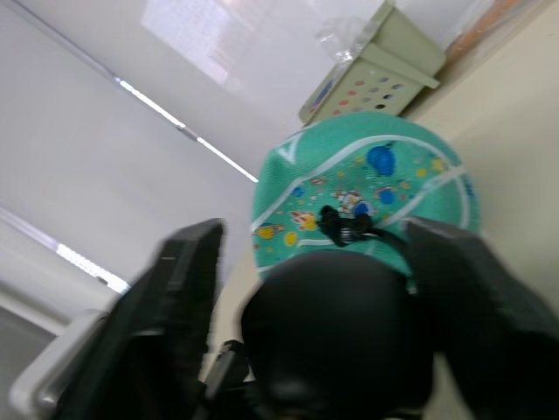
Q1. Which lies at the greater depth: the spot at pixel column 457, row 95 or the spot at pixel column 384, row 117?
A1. the spot at pixel column 457, row 95

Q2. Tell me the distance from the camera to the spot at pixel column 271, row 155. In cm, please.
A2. 27.9 centimeters

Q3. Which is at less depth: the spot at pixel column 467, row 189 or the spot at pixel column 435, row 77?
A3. the spot at pixel column 467, row 189

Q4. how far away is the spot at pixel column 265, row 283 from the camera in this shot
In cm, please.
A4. 9.0 centimeters

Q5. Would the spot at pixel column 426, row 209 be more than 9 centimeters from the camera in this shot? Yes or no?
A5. yes

